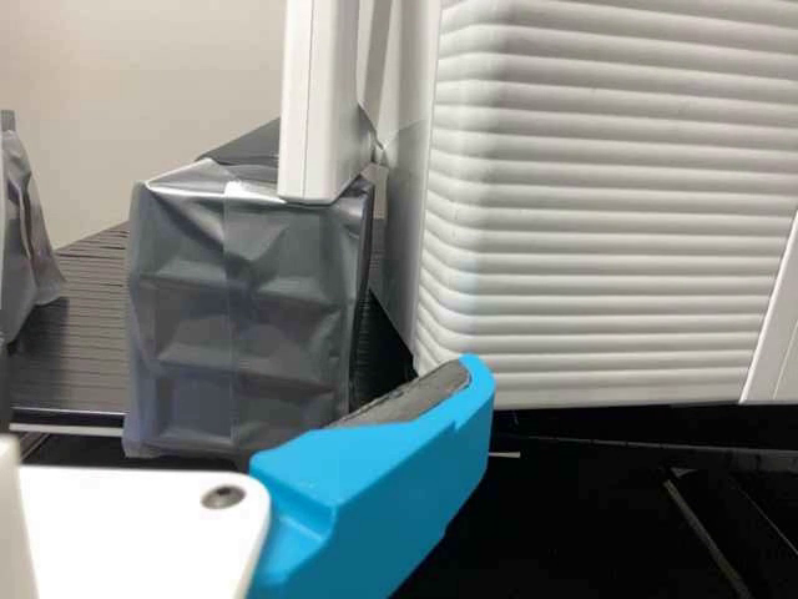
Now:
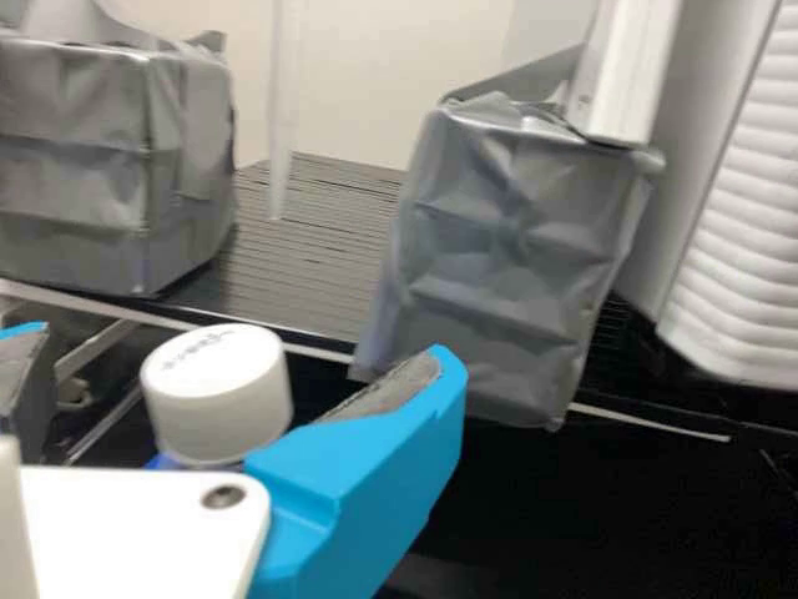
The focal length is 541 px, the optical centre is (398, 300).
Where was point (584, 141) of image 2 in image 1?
[283, 201]
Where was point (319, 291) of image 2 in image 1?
[127, 360]
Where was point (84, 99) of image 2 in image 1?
out of view
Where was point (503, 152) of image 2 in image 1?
[212, 218]
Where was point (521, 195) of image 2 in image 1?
[240, 256]
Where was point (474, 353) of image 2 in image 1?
[242, 413]
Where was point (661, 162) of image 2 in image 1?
[360, 213]
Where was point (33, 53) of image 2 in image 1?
out of view
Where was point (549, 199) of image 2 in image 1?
[268, 257]
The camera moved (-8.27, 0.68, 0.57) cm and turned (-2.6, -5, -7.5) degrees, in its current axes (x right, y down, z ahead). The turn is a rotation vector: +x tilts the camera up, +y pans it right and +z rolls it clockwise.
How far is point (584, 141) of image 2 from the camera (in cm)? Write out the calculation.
In image 1: (283, 201)
Lens distortion: small
With the camera's turn undone = (283, 201) rotated by (2.6, 5, 7.5) degrees = (346, 166)
Disparity in x = 346 - 584 = -238 px
Pixels from centre = 346 - 398 = -52 px
Depth = (focal length × move right - pixels from centre × move ahead) / disparity = (541 × (-8.27) - (-52) × 0.57) / (-238) = (-4474.07 - (-29.64)) / (-238) = -4444.43 / (-238) = 18.7 cm
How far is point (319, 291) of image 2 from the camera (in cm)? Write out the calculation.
In image 1: (127, 360)
Lens distortion: small
With the camera's turn undone = (127, 360) rotated by (2.6, 5, 7.5) degrees = (181, 302)
Disparity in x = 181 - 319 = -138 px
Pixels from centre = 181 - 398 = -217 px
Depth = (focal length × move right - pixels from centre × move ahead) / disparity = (541 × (-8.27) - (-217) × 0.57) / (-138) = (-4474.07 - (-123.69)) / (-138) = -4350.38 / (-138) = 31.5 cm
